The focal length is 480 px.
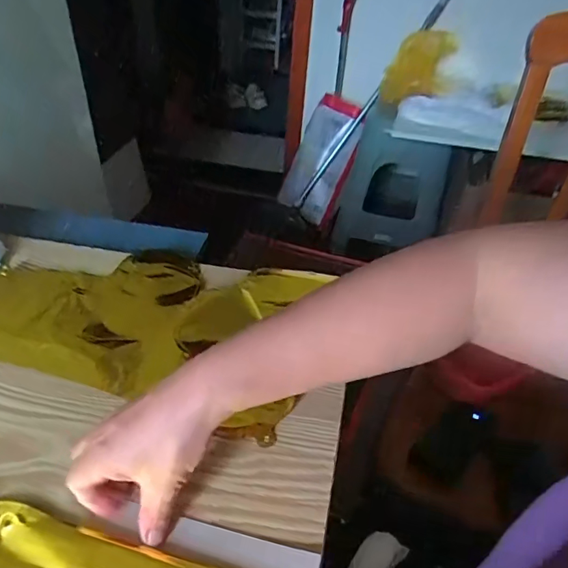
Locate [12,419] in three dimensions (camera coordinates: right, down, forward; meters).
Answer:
(-0.241, 0.121, 0.385)

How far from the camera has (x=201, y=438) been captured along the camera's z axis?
28.7 centimetres

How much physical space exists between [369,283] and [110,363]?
0.832ft

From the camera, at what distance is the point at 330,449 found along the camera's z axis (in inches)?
15.00

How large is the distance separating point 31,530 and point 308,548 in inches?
7.83

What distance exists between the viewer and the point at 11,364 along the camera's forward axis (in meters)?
0.430

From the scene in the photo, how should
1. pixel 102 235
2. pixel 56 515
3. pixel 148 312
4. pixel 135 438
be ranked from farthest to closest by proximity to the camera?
pixel 102 235 > pixel 148 312 > pixel 56 515 > pixel 135 438

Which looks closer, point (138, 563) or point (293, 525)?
point (138, 563)

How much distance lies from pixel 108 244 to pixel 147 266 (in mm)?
158

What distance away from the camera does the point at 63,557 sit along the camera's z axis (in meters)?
0.293

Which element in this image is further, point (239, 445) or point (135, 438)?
point (239, 445)

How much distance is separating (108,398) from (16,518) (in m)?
0.122

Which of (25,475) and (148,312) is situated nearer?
(25,475)

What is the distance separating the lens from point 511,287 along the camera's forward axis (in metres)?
0.316

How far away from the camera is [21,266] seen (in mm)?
549

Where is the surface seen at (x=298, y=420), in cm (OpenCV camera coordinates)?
(1.1, 12.0, 40.1)

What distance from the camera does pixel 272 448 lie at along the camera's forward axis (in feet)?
1.240

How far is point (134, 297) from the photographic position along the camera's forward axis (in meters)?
0.506

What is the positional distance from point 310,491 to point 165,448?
13.1 cm

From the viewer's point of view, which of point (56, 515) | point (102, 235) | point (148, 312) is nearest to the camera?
point (56, 515)

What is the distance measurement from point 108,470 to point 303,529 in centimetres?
14.6

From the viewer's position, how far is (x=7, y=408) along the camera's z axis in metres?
0.394

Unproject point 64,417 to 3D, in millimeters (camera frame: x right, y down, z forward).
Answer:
(-195, 119, 389)
